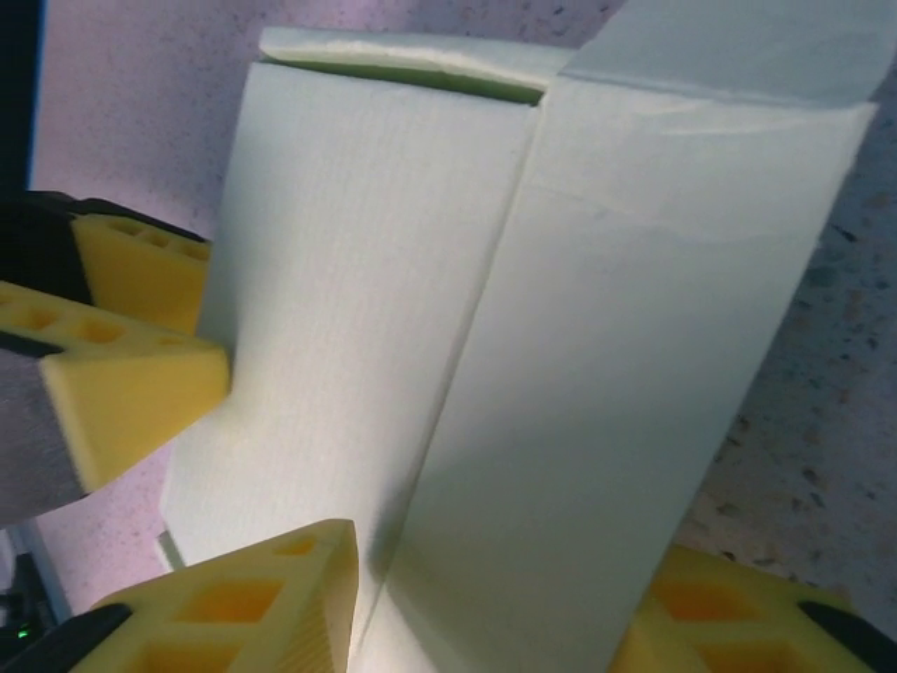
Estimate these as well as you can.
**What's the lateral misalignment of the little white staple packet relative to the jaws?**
7 millimeters to the right

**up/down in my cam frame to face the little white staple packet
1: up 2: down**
1

